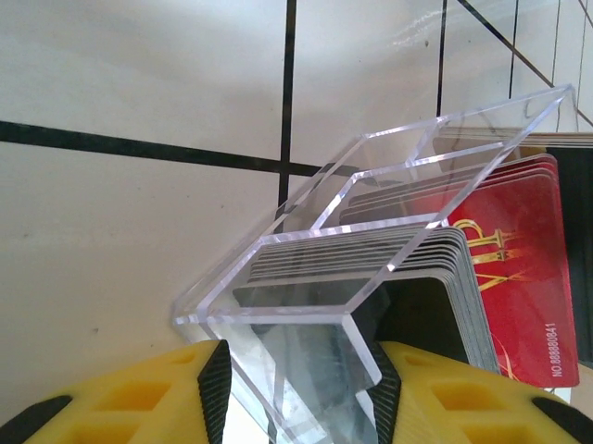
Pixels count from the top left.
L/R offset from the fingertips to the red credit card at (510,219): 5.7 centimeters to the right
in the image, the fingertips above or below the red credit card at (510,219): below
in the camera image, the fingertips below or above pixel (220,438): above
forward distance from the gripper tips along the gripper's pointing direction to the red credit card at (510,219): 2.0 centimeters
